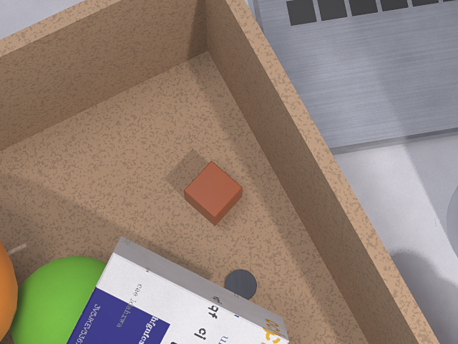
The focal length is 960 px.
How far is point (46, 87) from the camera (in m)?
0.518
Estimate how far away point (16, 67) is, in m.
0.478
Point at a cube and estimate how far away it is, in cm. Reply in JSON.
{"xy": [213, 193], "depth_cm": 53.9}
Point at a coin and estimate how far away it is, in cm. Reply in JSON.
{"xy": [241, 284], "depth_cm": 54.8}
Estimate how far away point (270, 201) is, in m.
0.562
